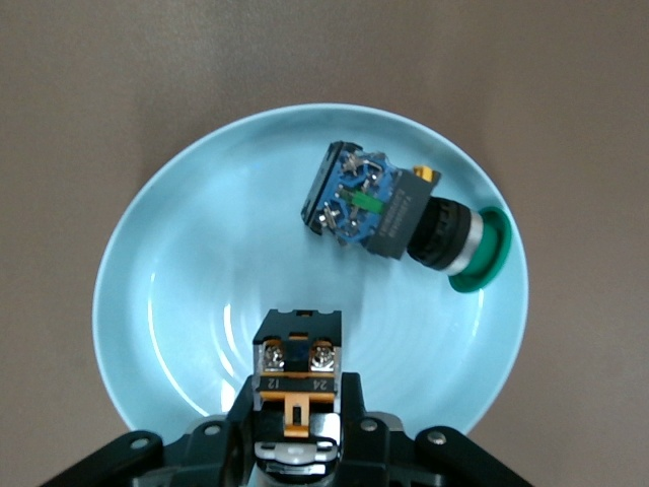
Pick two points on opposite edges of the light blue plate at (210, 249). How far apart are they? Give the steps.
True size ≈ 17.4 cm
Edges: (99, 277), (526, 265)
Apparent size = √((526 - 99)² + (277 - 265)²) = 427 px
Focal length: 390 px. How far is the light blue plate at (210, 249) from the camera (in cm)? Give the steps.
Depth = focal length · true size / apparent size = 390 · 17.4 / 427 = 15.9 cm
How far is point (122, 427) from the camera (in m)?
0.187
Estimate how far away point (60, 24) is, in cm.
13.8
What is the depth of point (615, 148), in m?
0.184
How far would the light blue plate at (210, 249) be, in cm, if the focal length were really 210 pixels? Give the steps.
Depth = focal length · true size / apparent size = 210 · 17.4 / 427 = 8.6 cm
